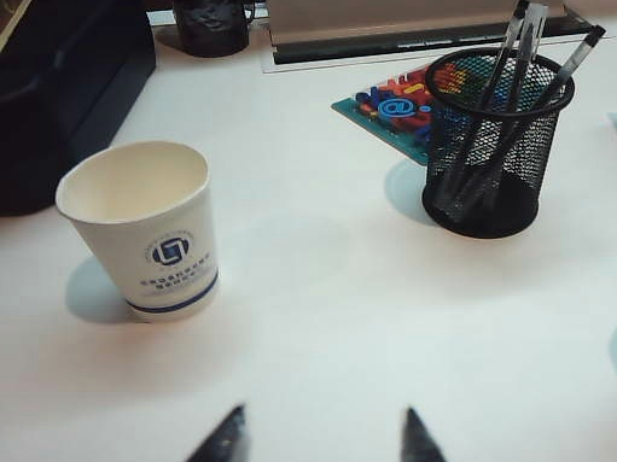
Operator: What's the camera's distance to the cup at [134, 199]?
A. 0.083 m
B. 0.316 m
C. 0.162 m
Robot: B.
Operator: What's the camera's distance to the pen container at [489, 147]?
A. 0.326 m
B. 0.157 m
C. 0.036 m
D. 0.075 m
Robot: A.
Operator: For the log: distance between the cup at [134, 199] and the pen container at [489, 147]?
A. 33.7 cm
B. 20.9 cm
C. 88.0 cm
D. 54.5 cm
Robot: B.
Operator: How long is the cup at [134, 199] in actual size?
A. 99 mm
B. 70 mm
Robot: A.
